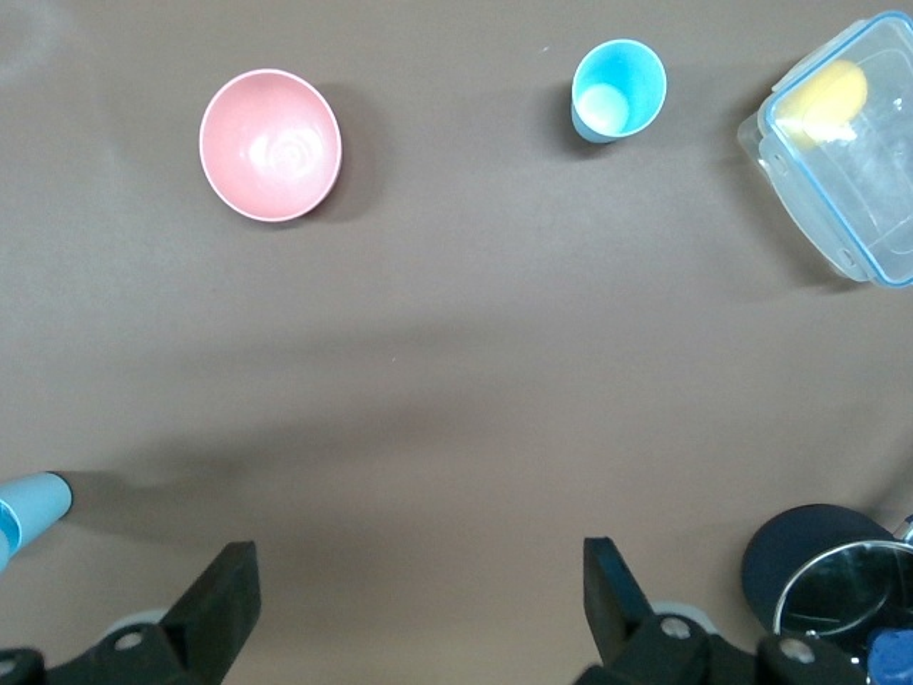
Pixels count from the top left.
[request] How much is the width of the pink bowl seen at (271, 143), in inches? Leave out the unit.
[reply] 5.2
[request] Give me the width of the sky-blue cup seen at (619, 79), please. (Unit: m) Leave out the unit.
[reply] 0.083
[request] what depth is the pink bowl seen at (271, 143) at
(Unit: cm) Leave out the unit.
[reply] 54.5
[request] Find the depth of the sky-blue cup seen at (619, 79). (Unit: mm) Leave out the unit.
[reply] 507
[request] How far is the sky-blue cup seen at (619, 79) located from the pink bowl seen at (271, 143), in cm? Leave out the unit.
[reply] 34.0
